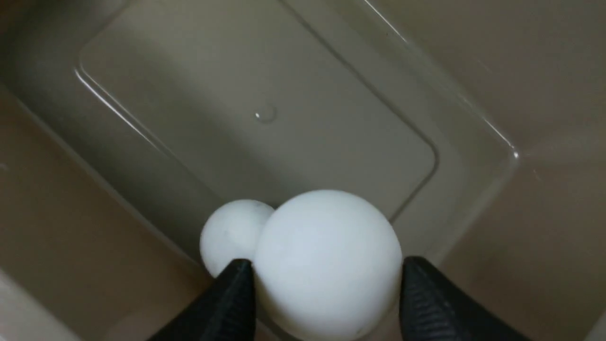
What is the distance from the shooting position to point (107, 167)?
206 mm

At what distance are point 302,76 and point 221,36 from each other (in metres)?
0.046

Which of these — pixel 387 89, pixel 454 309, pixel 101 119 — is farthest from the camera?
pixel 387 89

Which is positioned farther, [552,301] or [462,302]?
[552,301]

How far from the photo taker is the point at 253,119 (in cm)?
21.9

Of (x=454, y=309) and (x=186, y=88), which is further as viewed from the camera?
(x=186, y=88)

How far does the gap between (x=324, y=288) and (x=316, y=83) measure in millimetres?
147

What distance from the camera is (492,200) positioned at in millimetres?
232

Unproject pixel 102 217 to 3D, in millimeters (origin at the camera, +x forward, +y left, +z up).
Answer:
(181, 88, -16)

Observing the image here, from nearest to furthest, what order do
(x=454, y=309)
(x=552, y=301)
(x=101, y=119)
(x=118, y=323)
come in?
(x=454, y=309)
(x=118, y=323)
(x=552, y=301)
(x=101, y=119)

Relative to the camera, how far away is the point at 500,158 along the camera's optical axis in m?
0.233

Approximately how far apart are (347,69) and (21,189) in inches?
6.13

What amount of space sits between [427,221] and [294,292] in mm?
143

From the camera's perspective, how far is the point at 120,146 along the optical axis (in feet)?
0.682

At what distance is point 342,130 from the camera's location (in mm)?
225

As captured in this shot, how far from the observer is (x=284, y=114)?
221 mm

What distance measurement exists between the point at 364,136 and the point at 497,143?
73mm

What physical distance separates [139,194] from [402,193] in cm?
13.2

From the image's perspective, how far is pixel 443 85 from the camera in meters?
0.235

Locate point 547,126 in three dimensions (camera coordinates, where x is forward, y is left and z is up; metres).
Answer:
(0.224, -0.122, 0.027)

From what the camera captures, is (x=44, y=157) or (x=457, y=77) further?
(x=457, y=77)

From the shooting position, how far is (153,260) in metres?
0.184

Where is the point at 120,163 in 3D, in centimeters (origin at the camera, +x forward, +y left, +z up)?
(20.7, 9.2, 0.7)
